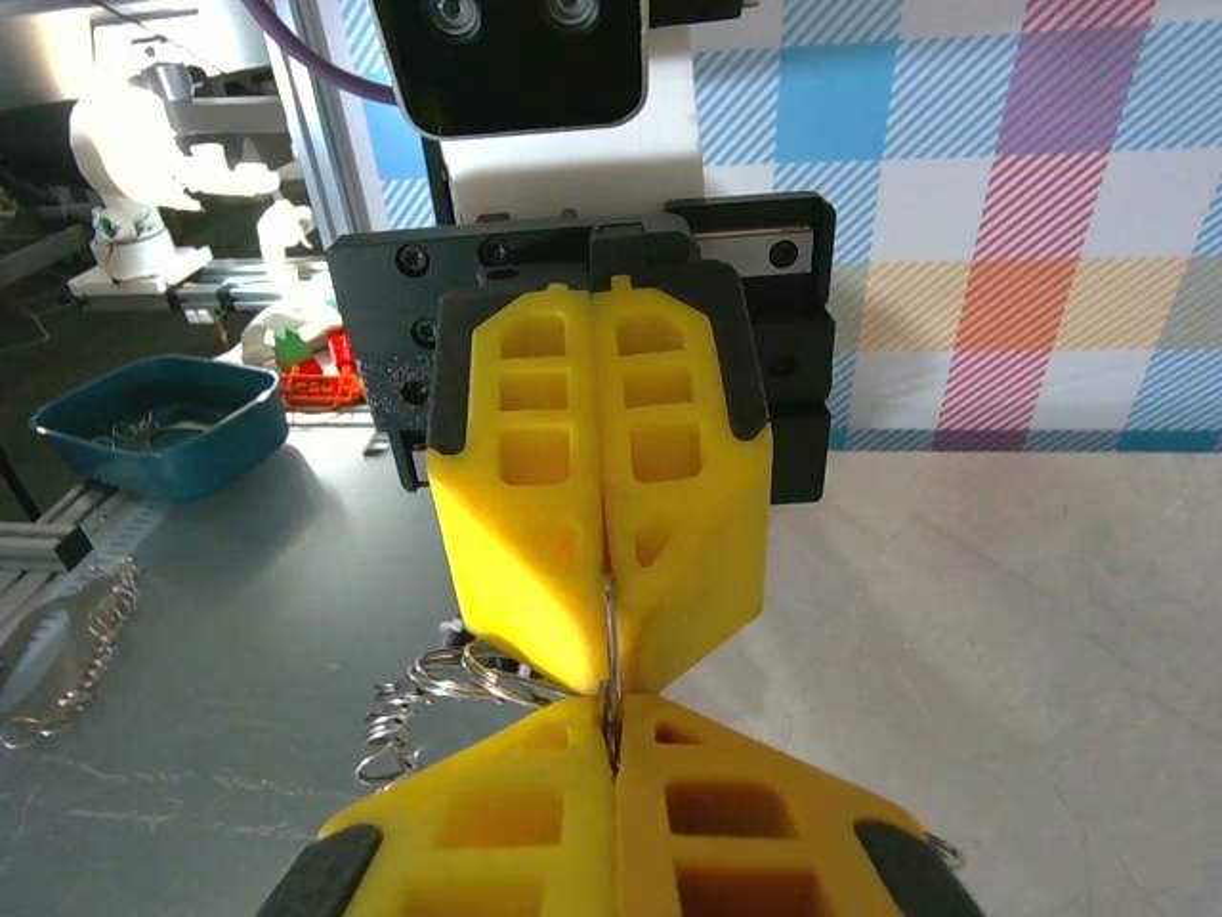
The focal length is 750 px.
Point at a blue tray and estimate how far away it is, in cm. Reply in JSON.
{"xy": [163, 423], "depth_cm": 82.8}
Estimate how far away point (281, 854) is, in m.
0.420
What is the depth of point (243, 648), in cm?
54.9
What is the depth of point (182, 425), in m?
0.826
